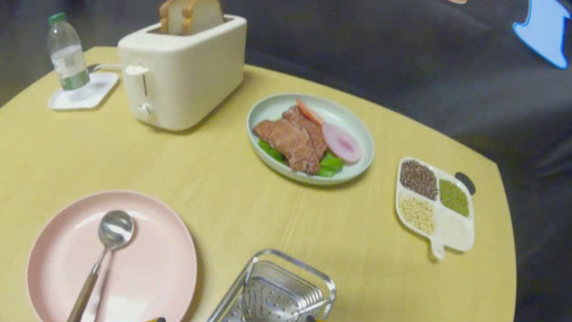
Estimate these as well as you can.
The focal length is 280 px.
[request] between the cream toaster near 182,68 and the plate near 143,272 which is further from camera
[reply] cream toaster
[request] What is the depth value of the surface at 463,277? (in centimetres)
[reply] 32.4
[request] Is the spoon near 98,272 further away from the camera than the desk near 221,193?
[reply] no
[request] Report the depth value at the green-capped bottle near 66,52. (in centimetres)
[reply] 36.8
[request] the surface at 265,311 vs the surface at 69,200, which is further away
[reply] surface at 69,200
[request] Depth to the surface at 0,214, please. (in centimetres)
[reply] 25.8
